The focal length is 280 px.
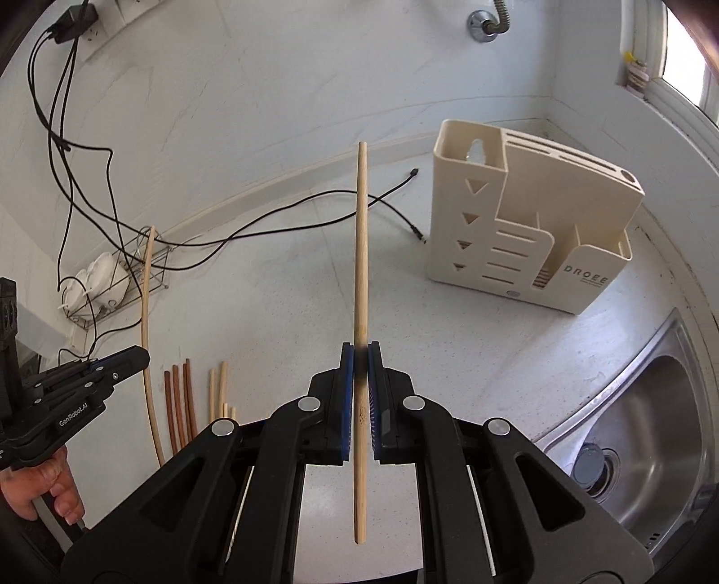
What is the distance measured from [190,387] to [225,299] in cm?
14.1

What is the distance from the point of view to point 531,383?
0.795ft

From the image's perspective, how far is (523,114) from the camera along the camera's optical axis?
0.45 meters

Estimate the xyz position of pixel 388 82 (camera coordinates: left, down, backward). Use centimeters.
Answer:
(-4.8, -32.2, -35.1)

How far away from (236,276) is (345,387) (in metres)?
0.36

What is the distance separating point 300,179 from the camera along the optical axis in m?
0.46

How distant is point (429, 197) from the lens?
408 mm

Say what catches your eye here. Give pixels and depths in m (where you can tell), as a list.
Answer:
- cream holder (530,234): 0.206 m
- sink (647,454)
- counter (279,306): 0.355 m

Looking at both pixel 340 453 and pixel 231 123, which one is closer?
pixel 340 453

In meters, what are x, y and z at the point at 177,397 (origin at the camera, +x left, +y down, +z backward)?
(0.252, 0.158, -0.301)

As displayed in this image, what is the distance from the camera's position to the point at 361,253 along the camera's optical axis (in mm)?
151

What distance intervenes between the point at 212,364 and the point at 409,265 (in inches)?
11.62

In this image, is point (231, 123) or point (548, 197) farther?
point (231, 123)

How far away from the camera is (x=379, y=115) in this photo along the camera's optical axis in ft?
1.31

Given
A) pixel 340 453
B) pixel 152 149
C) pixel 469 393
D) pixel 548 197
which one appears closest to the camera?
pixel 340 453

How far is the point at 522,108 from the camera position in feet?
1.42

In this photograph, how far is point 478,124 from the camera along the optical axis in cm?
21.2

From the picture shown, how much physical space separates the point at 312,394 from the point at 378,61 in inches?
17.41
